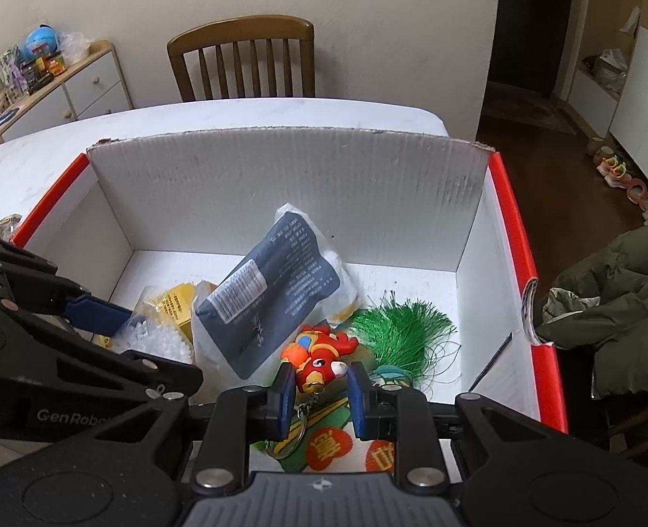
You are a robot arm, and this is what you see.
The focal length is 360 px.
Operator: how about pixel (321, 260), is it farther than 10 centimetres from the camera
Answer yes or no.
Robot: yes
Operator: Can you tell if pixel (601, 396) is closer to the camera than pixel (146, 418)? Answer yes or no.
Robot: no
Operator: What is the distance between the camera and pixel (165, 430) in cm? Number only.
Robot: 7
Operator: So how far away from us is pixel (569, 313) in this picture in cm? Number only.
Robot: 51
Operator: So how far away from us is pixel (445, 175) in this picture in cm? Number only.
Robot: 19
